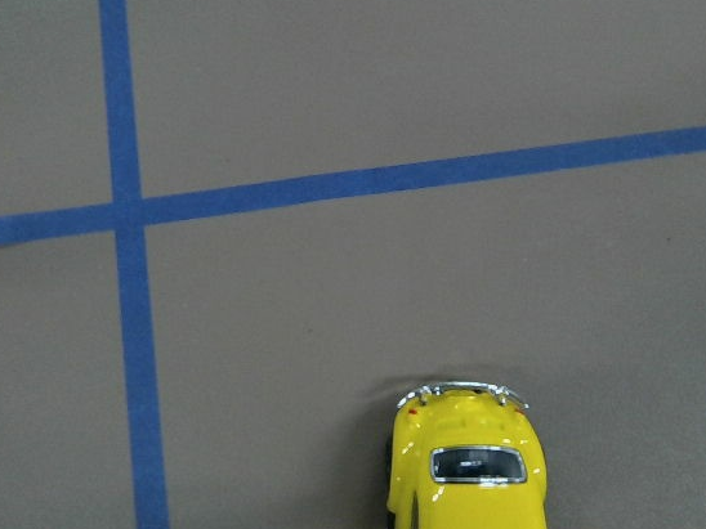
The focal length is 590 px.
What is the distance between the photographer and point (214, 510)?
0.187 m

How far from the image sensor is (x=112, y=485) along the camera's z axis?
0.188m

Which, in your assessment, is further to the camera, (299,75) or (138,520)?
(299,75)

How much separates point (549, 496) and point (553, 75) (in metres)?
0.152

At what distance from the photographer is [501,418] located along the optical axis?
16.7 centimetres

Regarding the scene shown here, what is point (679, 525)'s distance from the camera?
187 mm

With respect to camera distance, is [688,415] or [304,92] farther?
[304,92]

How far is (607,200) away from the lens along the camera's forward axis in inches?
8.35

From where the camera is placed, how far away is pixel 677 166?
21.6 centimetres

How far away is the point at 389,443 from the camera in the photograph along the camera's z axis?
0.191m

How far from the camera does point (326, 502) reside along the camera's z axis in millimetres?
187

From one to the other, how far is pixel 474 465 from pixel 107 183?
154mm

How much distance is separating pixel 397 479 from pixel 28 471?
0.117m

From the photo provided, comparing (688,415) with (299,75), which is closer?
(688,415)

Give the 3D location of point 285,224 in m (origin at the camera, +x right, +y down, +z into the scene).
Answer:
(-0.024, -0.014, 0.209)

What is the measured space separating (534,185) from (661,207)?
47 mm

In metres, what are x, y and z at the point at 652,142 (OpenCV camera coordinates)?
(0.111, -0.046, 0.218)

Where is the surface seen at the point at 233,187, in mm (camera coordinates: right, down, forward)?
(-42, -27, 212)

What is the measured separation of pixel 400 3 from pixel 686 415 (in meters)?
0.183

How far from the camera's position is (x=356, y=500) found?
0.187 meters
